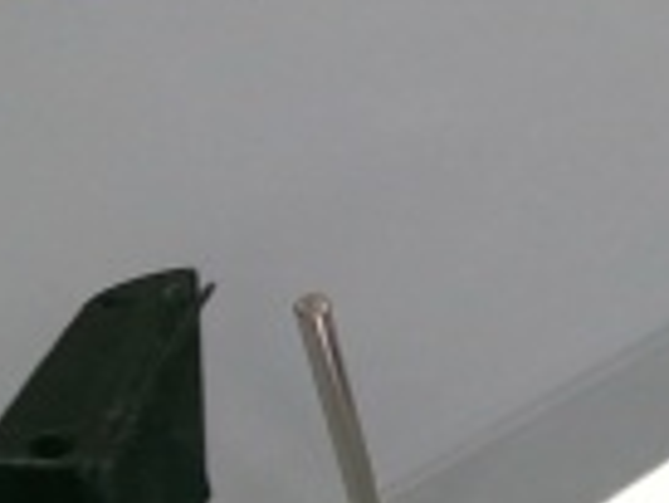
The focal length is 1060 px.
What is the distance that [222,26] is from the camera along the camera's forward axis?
0.337 m

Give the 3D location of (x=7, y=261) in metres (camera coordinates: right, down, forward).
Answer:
(-0.084, 0.003, 0.276)

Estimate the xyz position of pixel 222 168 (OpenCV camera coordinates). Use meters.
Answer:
(-0.031, -0.023, 0.296)

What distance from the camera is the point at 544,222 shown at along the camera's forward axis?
0.279 metres

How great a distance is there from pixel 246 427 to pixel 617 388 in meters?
0.086

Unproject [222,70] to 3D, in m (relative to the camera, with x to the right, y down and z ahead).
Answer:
(-0.034, -0.054, 0.323)

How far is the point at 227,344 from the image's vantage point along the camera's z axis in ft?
0.843

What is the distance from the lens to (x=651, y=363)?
248 millimetres

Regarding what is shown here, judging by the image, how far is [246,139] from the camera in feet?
0.995

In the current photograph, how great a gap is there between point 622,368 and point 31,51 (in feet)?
0.665

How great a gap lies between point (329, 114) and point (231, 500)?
0.407ft

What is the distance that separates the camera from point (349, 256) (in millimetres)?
273

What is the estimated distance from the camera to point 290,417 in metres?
0.242

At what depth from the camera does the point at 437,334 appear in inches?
10.08

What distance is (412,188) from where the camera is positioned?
0.289 m

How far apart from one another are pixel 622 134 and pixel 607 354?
7.7cm

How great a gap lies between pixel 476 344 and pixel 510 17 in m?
0.128

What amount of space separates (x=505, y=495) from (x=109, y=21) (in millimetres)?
200
